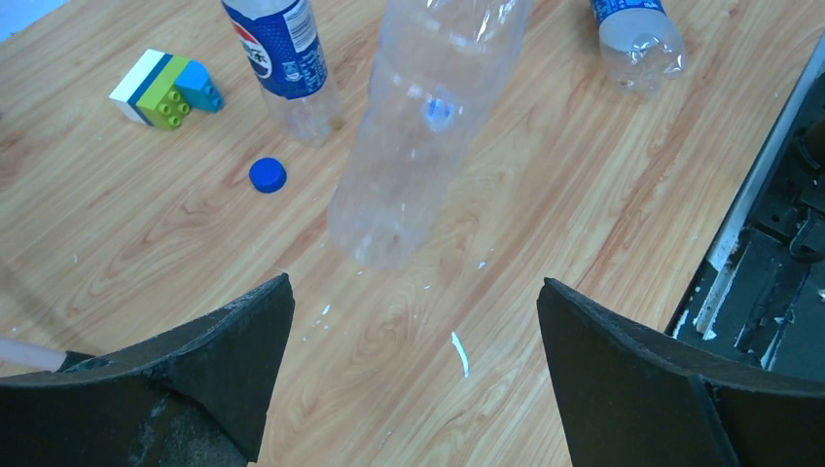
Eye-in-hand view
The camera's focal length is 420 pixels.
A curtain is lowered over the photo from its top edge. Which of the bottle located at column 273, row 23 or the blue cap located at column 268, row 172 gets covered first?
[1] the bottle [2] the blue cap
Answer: 1
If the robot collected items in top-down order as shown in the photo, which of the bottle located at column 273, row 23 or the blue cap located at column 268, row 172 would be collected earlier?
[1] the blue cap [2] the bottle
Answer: 2
